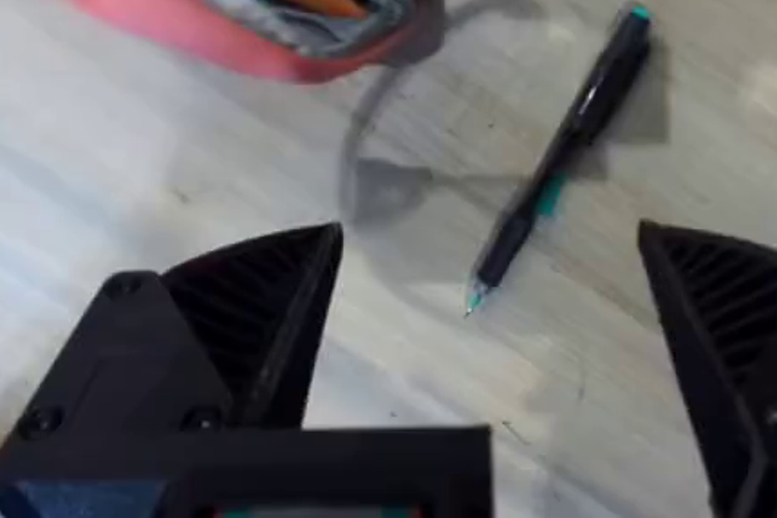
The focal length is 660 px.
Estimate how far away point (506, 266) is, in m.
0.280
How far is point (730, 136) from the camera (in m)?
0.264
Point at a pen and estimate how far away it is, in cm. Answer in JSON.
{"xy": [624, 56], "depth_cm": 25.3}
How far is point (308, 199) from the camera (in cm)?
29.1
